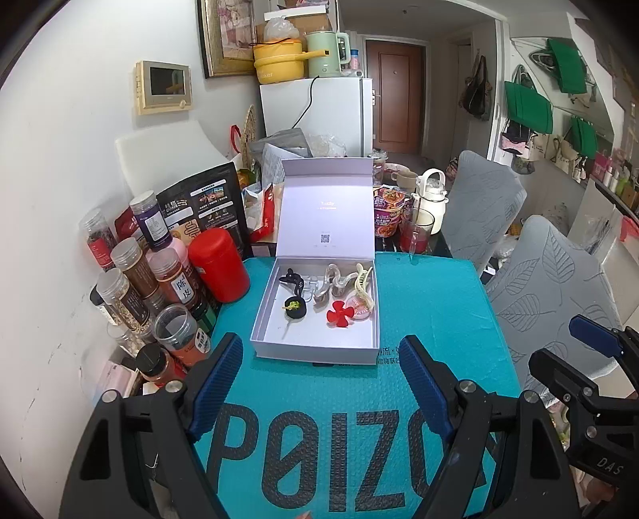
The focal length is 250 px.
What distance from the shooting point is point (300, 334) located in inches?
18.31

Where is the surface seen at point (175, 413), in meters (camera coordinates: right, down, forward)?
(-0.047, 0.047, 0.061)

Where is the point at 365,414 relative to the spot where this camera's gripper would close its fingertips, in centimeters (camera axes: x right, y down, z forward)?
(7.7, 19.9, 21.2)

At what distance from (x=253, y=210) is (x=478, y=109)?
2.126 m

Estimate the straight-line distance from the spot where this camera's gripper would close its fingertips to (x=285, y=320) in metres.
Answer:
0.373

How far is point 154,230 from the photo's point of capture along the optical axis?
0.403 m

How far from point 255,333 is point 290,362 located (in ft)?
0.276

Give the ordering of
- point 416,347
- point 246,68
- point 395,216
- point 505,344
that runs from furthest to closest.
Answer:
point 246,68, point 395,216, point 505,344, point 416,347

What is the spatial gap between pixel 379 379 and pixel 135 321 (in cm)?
44.1

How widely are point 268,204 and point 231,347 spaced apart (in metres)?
0.542

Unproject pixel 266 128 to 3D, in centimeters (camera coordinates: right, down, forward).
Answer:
(-24.4, -67.3, 100.9)

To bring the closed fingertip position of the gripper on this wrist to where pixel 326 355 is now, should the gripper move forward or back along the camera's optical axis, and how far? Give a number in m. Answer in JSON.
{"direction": "forward", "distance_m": 0.269}

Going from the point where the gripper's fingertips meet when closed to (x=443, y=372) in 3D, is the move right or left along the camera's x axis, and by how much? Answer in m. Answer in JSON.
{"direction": "right", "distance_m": 0.049}

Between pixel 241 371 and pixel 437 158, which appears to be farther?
pixel 437 158

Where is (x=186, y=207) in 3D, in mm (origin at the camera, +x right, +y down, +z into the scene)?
(-294, -139, 477)

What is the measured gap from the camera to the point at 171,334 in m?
0.391

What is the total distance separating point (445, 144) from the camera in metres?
2.674

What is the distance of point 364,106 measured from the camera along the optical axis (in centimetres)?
90.1

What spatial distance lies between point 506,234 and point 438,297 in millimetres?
1775

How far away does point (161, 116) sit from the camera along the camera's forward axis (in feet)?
1.491

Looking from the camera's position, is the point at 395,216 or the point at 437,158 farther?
the point at 437,158

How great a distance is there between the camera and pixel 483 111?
4.559ft

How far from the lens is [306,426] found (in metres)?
0.334

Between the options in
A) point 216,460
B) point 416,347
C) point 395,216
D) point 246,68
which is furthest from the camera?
point 246,68

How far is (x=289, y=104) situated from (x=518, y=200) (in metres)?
0.986

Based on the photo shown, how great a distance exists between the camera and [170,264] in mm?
370

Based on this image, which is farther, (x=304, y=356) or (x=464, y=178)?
(x=464, y=178)
